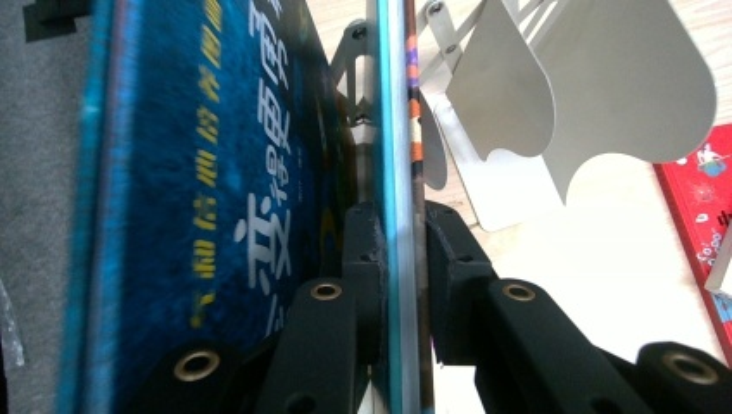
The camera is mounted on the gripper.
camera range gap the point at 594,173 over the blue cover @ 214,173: 28.3 cm
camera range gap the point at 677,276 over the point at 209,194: 26.6 cm
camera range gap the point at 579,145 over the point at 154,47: 24.4 cm
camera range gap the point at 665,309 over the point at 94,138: 28.3 cm
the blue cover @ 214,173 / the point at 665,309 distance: 41.1 cm
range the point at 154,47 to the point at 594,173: 39.7 cm
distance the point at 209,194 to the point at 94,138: 2.6 cm
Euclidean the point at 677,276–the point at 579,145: 16.5 cm
